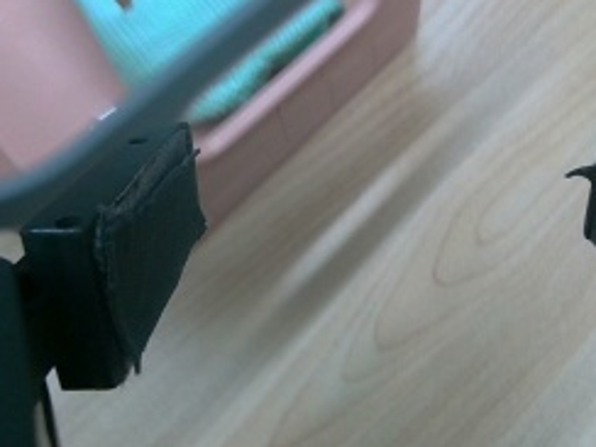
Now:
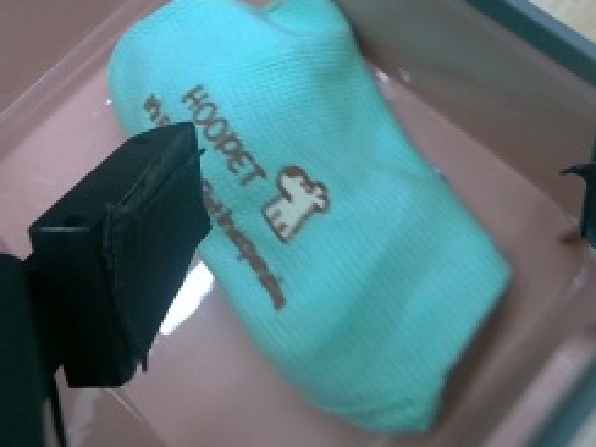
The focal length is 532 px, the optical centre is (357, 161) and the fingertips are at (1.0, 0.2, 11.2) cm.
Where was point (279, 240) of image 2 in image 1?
out of view
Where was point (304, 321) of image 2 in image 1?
[148, 16]
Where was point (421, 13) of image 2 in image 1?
out of view
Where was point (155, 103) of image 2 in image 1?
out of view
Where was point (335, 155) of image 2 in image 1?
out of view
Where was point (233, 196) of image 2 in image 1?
out of view
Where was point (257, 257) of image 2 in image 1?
out of view
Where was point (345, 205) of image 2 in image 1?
out of view
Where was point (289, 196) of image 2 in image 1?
out of view
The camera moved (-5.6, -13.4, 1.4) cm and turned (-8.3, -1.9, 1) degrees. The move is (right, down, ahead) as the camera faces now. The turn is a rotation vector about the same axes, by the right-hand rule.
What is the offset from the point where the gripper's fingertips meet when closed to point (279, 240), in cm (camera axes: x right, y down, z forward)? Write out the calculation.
Match in image 1: out of view, so can't triangulate
Depth ~ 18.6 cm
Right of the camera = (x - centre x) * depth / focal length = (279 - 357) * 18.6 / 532 = -2.7 cm
Down from the camera = (y - centre y) * depth / focal length = (240 - 161) * 18.6 / 532 = 2.8 cm
From the fingertips = (right, down, depth) - fingertips = (-2.7, 2.8, 18.6) - (1.0, 0.2, 11.2) = (-3.7, 2.6, 7.4) cm
Between the fingers? no
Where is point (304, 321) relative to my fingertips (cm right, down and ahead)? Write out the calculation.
Match in image 1: (148, 16)
Lens distortion: small
With the camera's turn undone = (148, 16) rotated by (8.3, 1.9, -1) degrees = (155, -65)
Parallax in y = -65 - 321 = -386 px
Pixels from centre = -65 - 161 = -226 px
Depth = (focal length * move down - pixels from centre * move ahead) / parallax = (532 * (-13.4) - (-226) * 1.4) / (-386) = (-7128.8 - (-316.4)) / (-386) = -6812.4 / (-386) = 17.6 cm
Right of the camera = (x - centre x) * depth / focal length = (304 - 357) * 17.6 / 532 = -1.8 cm
Down from the camera = (y - centre y) * depth / focal length = (321 - 161) * 17.6 / 532 = 5.3 cm
From the fingertips = (right, down, depth) - fingertips = (-1.8, 5.3, 17.6) - (1.0, 0.2, 11.2) = (-2.8, 5.1, 6.4) cm
Between the fingers? no
